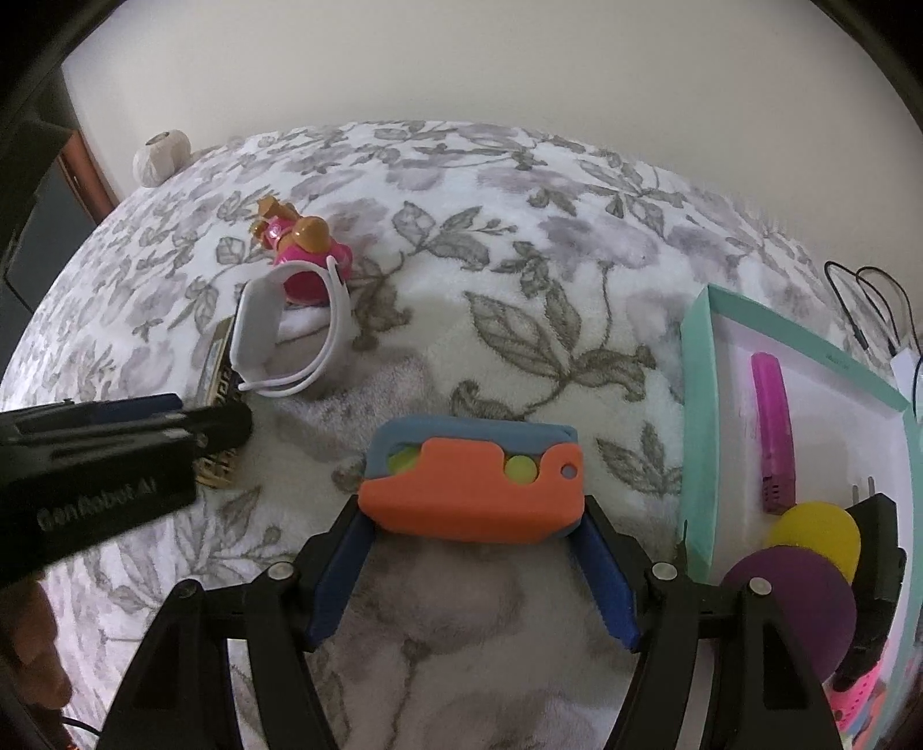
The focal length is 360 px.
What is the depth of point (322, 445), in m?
0.13
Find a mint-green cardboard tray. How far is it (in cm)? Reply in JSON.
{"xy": [716, 303], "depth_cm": 13.0}
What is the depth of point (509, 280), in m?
0.16
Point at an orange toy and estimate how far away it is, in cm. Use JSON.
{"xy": [456, 493], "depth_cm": 10.0}
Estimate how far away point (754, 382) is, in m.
0.13
